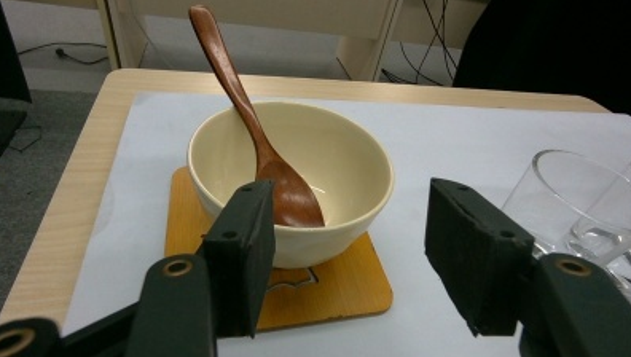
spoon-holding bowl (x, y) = [337, 160]
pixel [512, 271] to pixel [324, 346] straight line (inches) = 5.8
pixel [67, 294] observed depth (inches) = 8.3
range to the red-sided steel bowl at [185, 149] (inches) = not found
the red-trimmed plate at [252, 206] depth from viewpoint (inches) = red-trimmed plate not found
